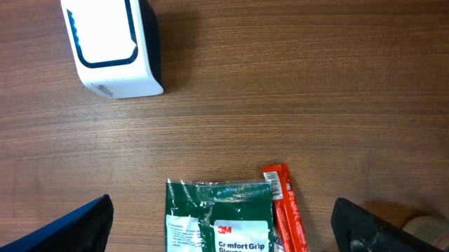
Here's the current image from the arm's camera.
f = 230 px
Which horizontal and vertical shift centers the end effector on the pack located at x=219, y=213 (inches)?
left by 0.2, down by 5.1
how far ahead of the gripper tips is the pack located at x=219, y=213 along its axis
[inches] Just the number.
4.8
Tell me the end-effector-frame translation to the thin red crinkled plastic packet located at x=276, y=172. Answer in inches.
right by 2.5, down by 3.6, forward by 5.9
